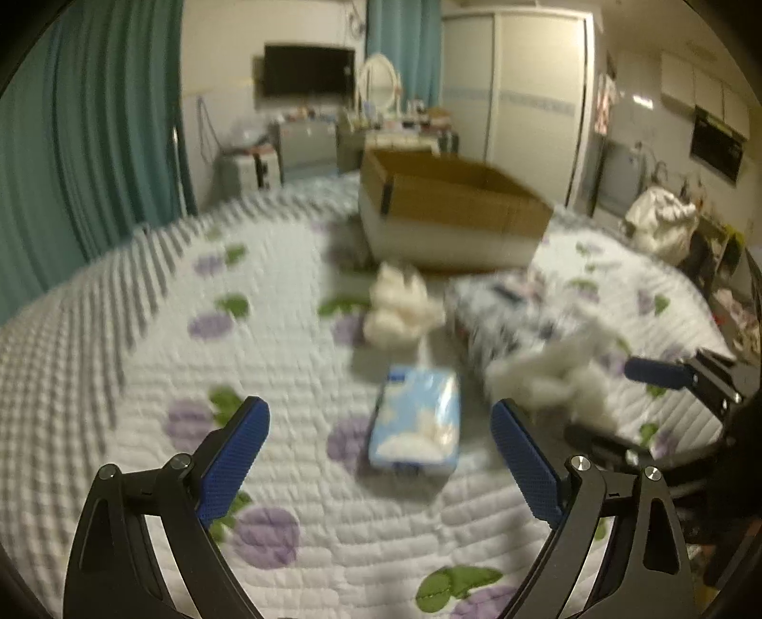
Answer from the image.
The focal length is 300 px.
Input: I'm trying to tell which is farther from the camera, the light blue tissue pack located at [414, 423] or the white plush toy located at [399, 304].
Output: My answer is the white plush toy.
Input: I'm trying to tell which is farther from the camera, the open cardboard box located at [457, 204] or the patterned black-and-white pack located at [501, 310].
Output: My answer is the open cardboard box.
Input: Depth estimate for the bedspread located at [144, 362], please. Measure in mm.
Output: It's roughly 205 mm from the lens.
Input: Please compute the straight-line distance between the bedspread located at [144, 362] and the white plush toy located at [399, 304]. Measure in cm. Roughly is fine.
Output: I get 24 cm.
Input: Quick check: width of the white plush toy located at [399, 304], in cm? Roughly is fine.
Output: About 6 cm.
